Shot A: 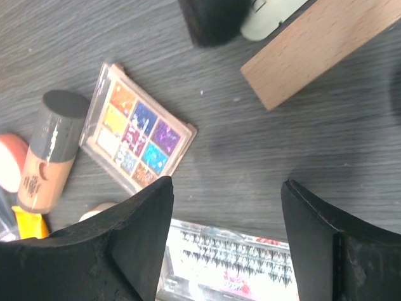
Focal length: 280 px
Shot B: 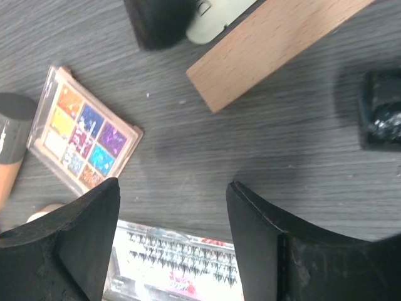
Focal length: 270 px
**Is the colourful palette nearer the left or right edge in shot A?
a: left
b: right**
a

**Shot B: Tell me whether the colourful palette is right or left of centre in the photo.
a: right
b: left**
b

